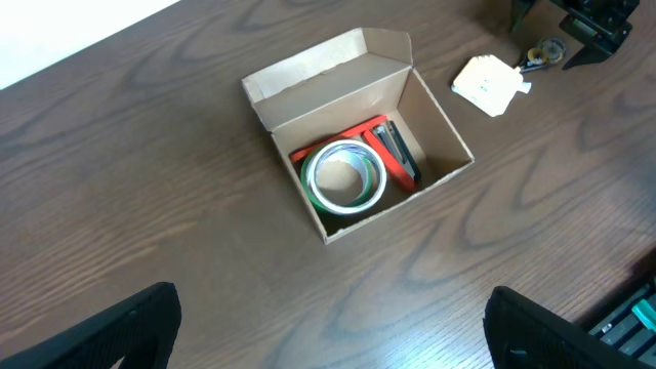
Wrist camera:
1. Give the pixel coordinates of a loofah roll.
not in view
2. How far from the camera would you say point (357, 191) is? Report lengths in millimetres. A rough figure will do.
463
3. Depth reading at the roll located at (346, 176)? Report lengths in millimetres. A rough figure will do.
470
